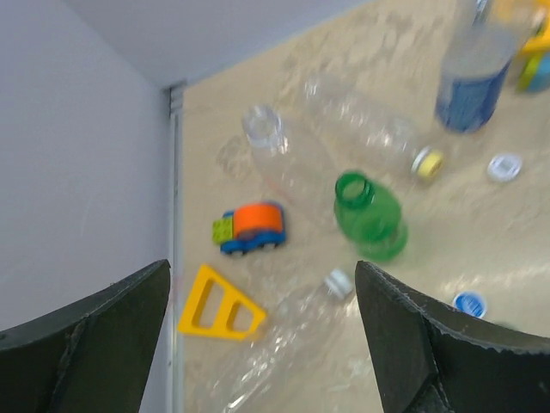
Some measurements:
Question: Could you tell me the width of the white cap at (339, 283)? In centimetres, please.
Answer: 3.0 cm

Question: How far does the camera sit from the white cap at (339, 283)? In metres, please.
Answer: 0.366 m

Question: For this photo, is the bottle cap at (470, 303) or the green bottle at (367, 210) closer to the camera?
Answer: The green bottle

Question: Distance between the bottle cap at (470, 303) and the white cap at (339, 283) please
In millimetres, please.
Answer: 129 mm

